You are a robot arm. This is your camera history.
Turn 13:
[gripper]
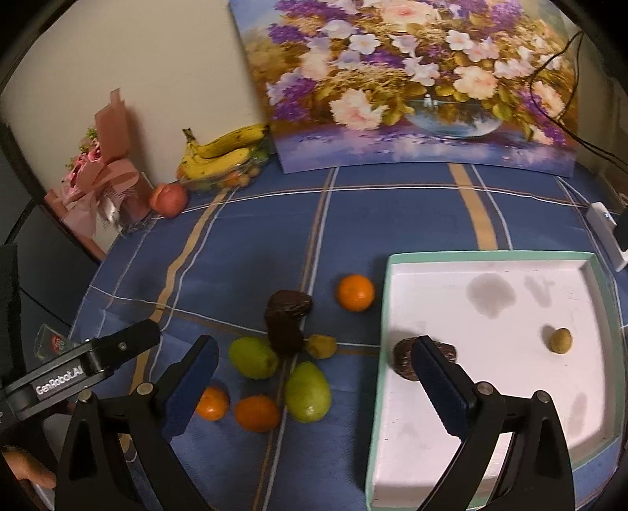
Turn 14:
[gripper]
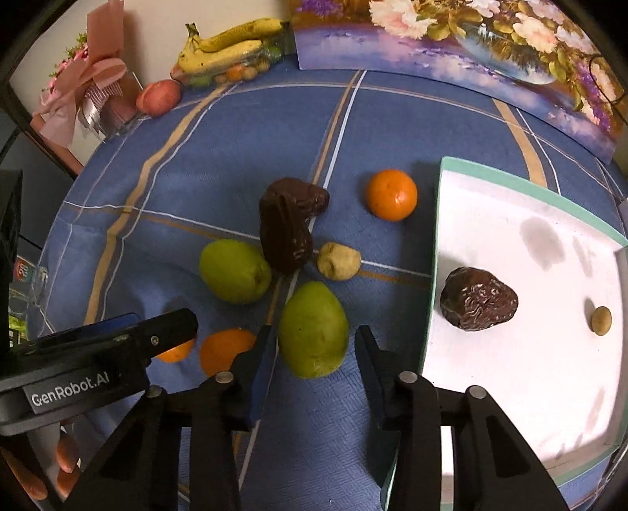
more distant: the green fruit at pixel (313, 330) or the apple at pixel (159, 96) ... the apple
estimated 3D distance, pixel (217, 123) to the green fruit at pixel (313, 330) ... 27.7 cm
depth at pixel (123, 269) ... 19.1 cm
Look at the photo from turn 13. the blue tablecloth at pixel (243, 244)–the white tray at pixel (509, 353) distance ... 35.1 cm
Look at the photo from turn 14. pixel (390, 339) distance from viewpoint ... 13.5 cm
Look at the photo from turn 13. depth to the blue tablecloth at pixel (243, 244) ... 33.4 cm
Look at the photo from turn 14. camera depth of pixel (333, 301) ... 12.4 cm
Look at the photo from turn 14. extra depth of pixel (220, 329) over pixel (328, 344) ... 4.3 cm
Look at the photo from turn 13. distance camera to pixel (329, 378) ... 20.2 cm
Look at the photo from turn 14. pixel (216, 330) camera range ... 15.5 cm
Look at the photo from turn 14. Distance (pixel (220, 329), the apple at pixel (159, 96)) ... 42.1 cm
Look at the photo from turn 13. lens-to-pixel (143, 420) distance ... 4.8 cm
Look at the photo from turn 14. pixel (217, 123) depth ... 24.5 cm
